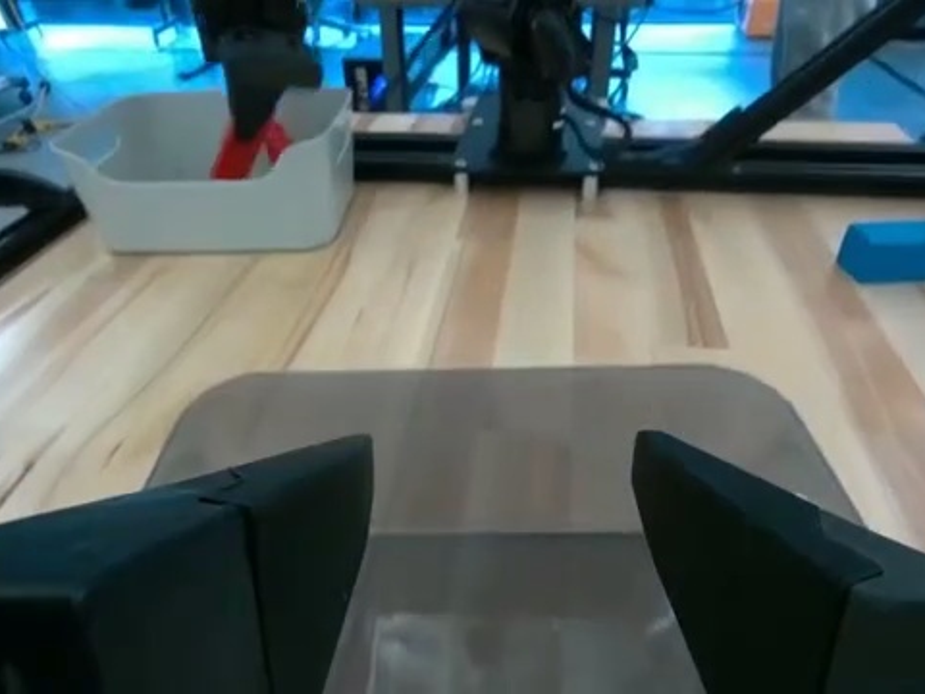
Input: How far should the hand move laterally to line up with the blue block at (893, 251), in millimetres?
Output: Approximately 269 mm right.
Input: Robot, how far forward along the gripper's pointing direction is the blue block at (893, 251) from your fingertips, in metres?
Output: About 0.289 m along the axis.
